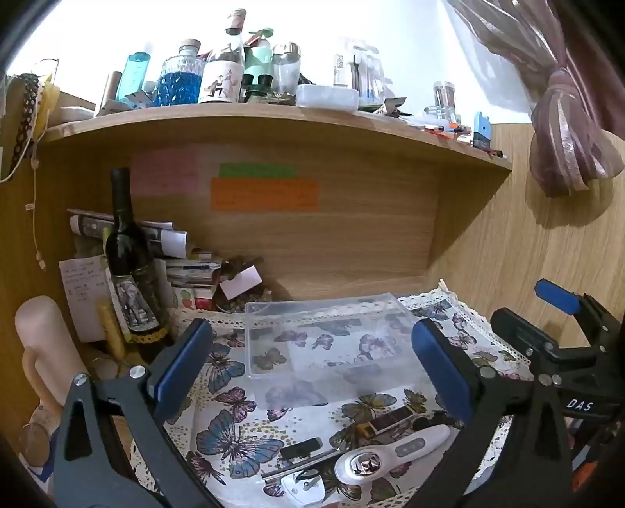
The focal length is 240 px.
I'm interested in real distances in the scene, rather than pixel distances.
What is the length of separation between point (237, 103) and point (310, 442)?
0.368 metres

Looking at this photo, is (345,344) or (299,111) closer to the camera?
(299,111)

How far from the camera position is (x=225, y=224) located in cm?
44.2

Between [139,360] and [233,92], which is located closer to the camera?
[233,92]

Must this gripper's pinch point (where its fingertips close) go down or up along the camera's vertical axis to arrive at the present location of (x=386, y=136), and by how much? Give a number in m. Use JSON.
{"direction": "up", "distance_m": 0.179}

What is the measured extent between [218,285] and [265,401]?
225mm

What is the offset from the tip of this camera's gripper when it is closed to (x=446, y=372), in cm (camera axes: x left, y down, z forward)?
(-5.2, 1.2, -5.6)

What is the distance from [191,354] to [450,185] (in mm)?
593

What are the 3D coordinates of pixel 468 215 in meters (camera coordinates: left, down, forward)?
(-0.343, -0.082, 0.446)

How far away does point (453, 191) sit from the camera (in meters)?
0.483

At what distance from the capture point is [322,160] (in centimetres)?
44.9

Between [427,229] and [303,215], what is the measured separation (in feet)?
1.060

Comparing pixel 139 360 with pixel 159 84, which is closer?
pixel 159 84

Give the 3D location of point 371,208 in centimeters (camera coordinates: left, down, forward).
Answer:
(-12.8, -9.6, 50.7)

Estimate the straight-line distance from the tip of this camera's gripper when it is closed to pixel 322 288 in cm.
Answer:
41.0

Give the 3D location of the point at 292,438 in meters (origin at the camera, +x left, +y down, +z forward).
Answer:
(0.022, 0.211, 0.212)

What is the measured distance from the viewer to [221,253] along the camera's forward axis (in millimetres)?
456

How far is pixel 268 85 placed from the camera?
0.275m

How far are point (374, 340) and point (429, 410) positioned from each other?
174mm

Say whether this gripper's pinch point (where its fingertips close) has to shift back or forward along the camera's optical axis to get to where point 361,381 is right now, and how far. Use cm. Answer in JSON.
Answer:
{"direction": "forward", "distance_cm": 13.4}

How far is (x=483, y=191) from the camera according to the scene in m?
0.396

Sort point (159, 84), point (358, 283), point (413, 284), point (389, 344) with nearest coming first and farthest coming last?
1. point (159, 84)
2. point (389, 344)
3. point (358, 283)
4. point (413, 284)

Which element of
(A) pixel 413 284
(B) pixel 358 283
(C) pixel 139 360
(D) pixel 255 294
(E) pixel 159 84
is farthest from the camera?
(A) pixel 413 284

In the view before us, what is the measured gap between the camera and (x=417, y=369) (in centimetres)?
28.6

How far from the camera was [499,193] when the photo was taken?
355 mm

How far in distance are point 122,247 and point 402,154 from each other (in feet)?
1.649

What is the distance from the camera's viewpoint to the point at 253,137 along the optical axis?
34.2 centimetres
